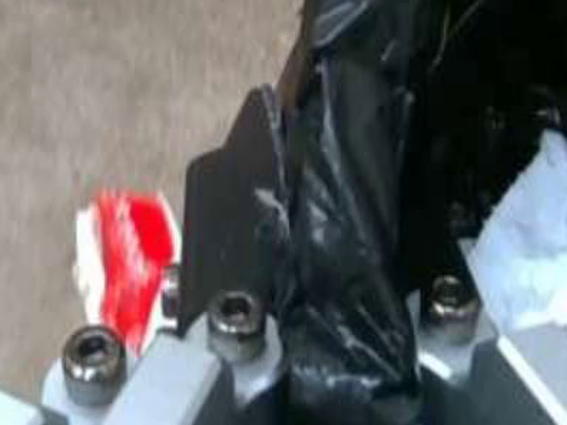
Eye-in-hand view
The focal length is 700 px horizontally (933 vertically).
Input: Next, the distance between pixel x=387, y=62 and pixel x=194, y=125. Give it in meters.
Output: 0.541
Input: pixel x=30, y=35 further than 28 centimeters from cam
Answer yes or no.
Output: Yes.
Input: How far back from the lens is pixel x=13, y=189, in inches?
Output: 22.5
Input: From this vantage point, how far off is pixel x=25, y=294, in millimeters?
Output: 514
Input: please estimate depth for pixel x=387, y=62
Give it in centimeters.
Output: 10.4
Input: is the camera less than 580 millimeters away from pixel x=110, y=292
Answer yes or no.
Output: Yes.
